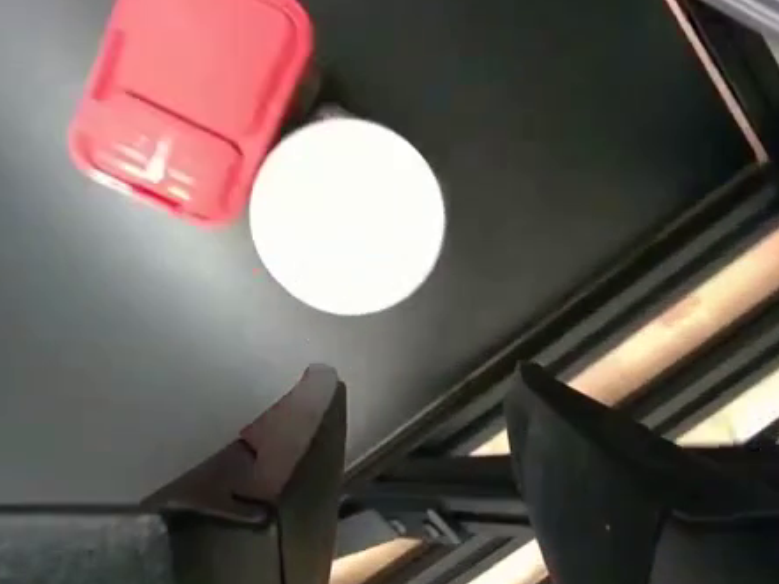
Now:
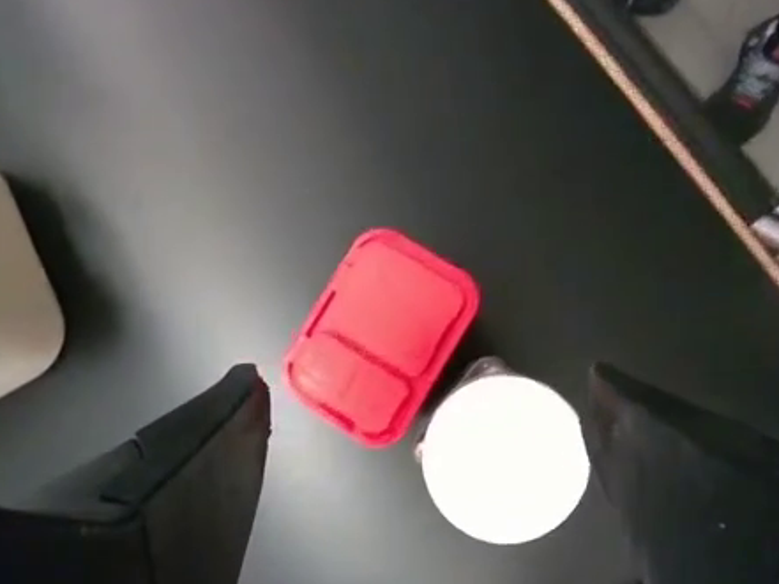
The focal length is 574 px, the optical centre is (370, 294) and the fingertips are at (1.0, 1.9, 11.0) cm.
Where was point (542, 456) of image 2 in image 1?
[384, 210]
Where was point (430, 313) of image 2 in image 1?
[249, 50]
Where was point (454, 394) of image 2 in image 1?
[281, 149]
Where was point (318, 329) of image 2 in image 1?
[112, 88]
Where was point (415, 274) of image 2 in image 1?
out of view
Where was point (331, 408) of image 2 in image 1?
[148, 188]
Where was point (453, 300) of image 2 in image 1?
[277, 33]
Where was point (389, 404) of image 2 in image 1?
[217, 176]
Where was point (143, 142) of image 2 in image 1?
out of view
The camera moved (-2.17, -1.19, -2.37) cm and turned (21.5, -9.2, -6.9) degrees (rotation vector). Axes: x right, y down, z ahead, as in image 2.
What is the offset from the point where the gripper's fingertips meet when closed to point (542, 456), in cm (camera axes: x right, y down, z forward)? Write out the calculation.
In image 1: (384, 210)
Lens distortion: small
Without the rotation = (384, 210) rotated by (-21.5, 9.2, 6.9) degrees = (476, 437)
Shift in x = 476 - 542 = -66 px
Pixels from centre = 476 - 370 = 106 px
Depth = (focal length * move right - pixels from centre * move ahead) / shift = (574 * (-2.17) - 106 * (-2.37)) / (-66) = (-1245.58 - (-251.22)) / (-66) = -994.36 / (-66) = 15.1 cm
Right of the camera = (x - centre x) * depth / focal length = (542 - 370) * 15.1 / 574 = 4.5 cm
Down from the camera = (y - centre y) * depth / focal length = (456 - 294) * 15.1 / 574 = 4.3 cm
Offset = (right, down, depth) - fingertips = (4.5, 4.3, 15.1) - (1.0, 1.9, 11.0) = (3.5, 2.4, 4.1) cm
Would closing now pinch that exact spot? no
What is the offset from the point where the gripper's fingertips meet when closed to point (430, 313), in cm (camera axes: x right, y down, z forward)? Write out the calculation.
In image 1: (249, 50)
Lens distortion: small
Without the rotation = (249, 50) rotated by (-21.5, 9.2, 6.9) degrees = (364, 275)
Shift in x = 364 - 430 = -66 px
Pixels from centre = 364 - 370 = -6 px
Depth = (focal length * move right - pixels from centre * move ahead) / shift = (574 * (-2.17) - (-6) * (-2.37)) / (-66) = (-1245.58 - 14.22) / (-66) = -1259.8 / (-66) = 19.1 cm
Right of the camera = (x - centre x) * depth / focal length = (430 - 370) * 19.1 / 574 = 2.0 cm
Down from the camera = (y - centre y) * depth / focal length = (313 - 294) * 19.1 / 574 = 0.6 cm
Offset = (right, down, depth) - fingertips = (2.0, 0.6, 19.1) - (1.0, 1.9, 11.0) = (1.0, -1.3, 8.1) cm
Would closing now pinch that exact spot? no
